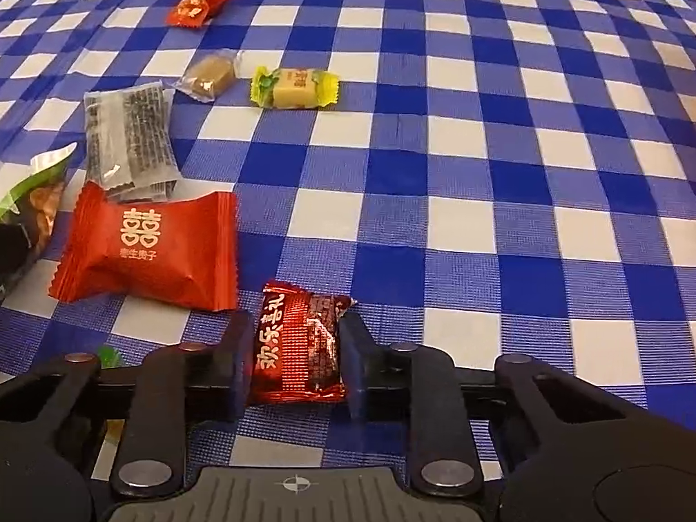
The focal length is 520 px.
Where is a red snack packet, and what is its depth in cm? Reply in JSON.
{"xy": [160, 251], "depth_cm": 17.6}
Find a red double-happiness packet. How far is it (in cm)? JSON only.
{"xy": [199, 5], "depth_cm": 31.5}
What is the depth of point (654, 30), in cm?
29.8
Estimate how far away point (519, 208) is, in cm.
20.3
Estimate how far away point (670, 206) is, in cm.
19.5
